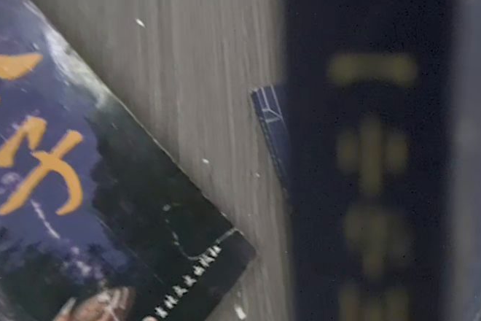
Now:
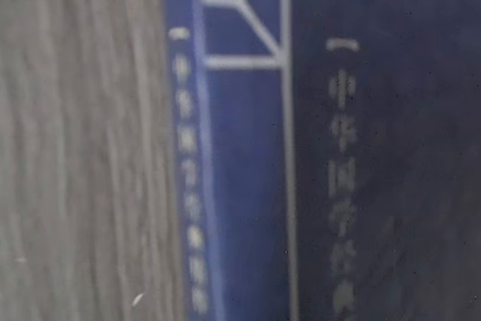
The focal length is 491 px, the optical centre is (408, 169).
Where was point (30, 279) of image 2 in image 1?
out of view
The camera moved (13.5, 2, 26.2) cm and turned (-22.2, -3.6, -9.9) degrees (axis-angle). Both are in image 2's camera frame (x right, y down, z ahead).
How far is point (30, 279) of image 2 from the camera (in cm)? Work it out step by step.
Match in image 1: out of view, so can't triangulate
Estimated depth ~ 11.3 cm
